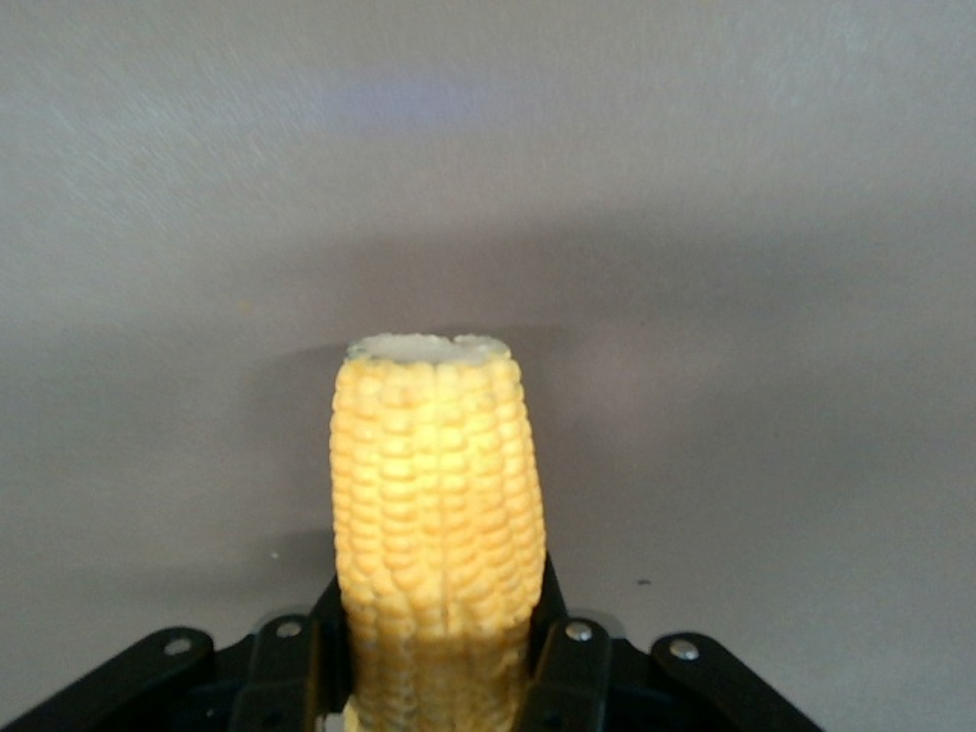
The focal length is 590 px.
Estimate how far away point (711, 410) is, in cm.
16.3
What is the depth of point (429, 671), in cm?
11.8
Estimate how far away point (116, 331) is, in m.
0.141
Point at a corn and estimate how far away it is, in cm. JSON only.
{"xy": [435, 479], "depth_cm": 11.5}
